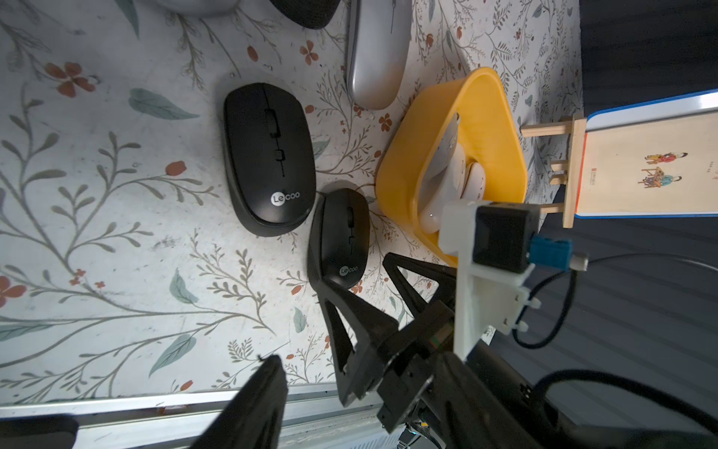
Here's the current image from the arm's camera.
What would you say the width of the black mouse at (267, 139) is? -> 5.6 cm
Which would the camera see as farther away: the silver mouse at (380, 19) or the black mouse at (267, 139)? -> The silver mouse
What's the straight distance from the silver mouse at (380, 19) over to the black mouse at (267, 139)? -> 12.0 cm
